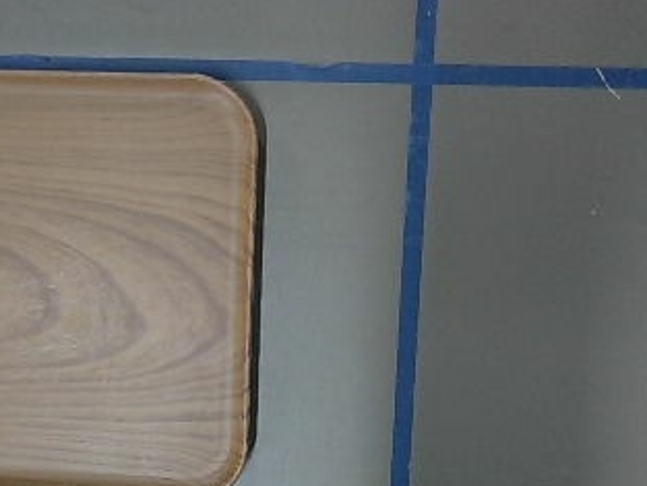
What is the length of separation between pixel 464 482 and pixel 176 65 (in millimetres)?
263

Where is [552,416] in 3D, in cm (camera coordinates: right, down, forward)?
(11.8, 9.0, 50.4)

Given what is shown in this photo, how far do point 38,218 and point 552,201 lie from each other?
10.35 inches

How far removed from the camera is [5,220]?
19.37 inches

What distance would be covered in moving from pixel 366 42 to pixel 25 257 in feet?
0.677

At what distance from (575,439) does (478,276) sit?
9.9cm

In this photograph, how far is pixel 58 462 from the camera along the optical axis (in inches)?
19.71

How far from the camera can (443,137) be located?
0.494m

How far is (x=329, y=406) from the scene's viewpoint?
502 mm

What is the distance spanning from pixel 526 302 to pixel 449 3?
0.154 metres

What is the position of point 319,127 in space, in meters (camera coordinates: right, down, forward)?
(-0.003, -0.058, 0.493)

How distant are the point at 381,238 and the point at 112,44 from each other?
169 mm

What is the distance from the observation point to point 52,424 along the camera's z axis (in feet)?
1.637

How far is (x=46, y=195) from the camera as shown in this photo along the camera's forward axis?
1.612 feet

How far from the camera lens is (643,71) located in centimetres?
49.2

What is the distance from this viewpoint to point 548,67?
1.614 ft

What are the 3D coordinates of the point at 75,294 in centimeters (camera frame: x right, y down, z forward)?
(-13.0, 2.7, 49.5)

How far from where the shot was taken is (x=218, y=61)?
19.28 inches
